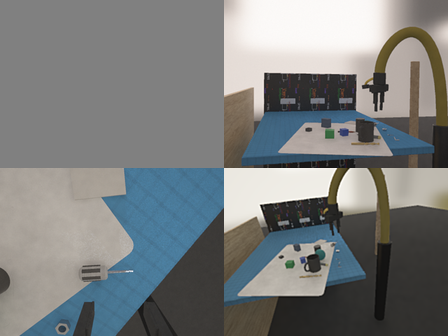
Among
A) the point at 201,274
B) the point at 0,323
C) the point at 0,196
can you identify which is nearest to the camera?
the point at 0,196

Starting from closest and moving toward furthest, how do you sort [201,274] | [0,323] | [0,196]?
1. [0,196]
2. [0,323]
3. [201,274]

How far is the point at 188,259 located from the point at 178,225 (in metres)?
0.92

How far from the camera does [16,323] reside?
216 millimetres

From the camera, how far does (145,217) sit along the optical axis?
0.20 m

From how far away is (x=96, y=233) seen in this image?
197 mm

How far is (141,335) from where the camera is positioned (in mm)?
1080

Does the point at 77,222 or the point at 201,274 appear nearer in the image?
the point at 77,222

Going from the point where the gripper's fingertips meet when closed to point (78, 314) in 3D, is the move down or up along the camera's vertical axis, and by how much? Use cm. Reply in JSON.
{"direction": "down", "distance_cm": 5.0}

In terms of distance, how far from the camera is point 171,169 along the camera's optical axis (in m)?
0.19

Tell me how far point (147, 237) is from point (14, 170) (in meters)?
0.20

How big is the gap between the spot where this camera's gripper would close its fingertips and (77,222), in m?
0.13

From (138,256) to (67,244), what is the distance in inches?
4.31

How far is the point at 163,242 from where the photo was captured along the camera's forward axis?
20.4cm

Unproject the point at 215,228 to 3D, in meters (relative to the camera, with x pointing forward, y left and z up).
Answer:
(0.955, -0.742, 0.172)

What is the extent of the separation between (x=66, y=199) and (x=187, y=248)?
0.19m

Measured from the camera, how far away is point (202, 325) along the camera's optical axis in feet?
3.57

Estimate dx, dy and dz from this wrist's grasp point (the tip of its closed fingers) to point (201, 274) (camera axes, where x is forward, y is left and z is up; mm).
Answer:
(884, -670, -115)

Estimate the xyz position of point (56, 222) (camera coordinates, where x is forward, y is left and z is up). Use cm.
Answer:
(19.2, 8.0, 4.2)

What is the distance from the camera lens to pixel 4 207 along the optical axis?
18.6 cm

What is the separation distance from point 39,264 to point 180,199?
0.756ft

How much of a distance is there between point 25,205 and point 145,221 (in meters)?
0.17

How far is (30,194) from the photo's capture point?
18.4 cm

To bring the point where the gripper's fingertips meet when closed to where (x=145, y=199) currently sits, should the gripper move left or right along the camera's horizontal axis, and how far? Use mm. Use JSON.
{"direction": "right", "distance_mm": 41}

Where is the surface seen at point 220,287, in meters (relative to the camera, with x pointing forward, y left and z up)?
(1.037, -0.844, -0.279)

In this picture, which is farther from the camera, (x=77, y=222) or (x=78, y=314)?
(x=78, y=314)
